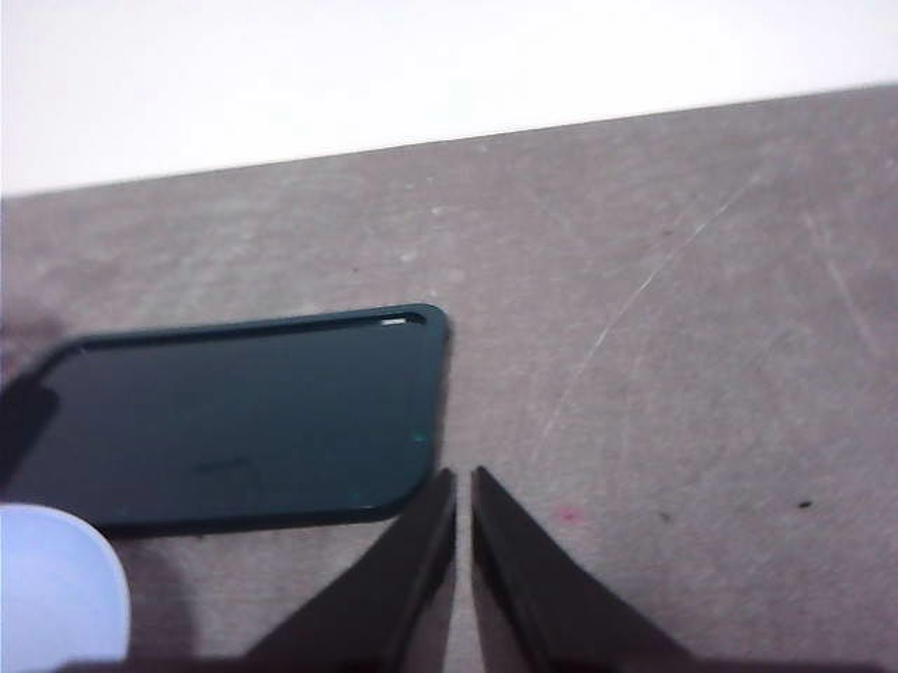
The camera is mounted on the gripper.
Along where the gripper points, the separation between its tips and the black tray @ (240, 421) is 19.2 cm.
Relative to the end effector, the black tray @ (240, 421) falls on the left.
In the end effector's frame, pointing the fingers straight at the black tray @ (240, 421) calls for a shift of 11.6 cm left and 9.2 cm down.
